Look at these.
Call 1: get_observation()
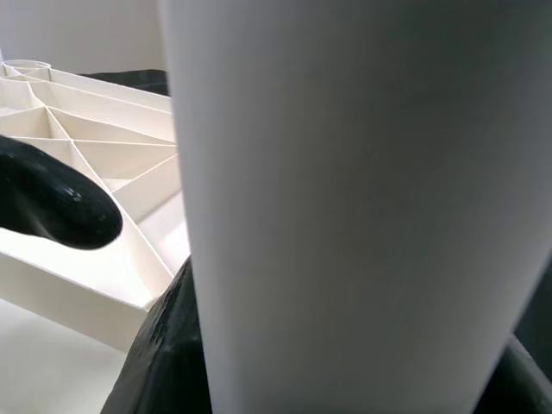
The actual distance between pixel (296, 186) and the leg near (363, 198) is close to 10 millimeters.
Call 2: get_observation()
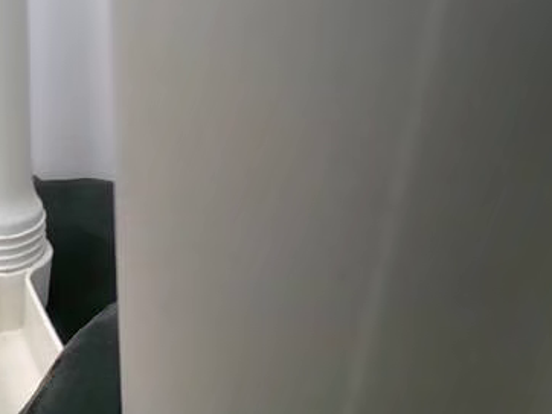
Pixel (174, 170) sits 50 millimeters from the camera.
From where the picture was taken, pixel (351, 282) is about 48 millimeters away.
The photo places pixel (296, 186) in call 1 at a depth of 50 millimeters.
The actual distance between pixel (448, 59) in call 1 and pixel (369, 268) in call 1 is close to 31 millimeters.
